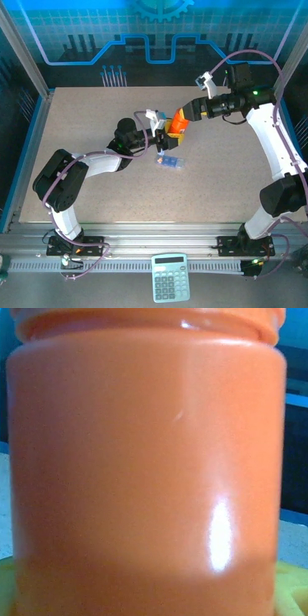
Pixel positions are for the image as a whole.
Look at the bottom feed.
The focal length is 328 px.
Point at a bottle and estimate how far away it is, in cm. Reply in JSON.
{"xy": [145, 460], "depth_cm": 4.8}
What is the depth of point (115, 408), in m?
0.05
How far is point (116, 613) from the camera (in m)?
0.05
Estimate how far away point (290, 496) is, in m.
0.64
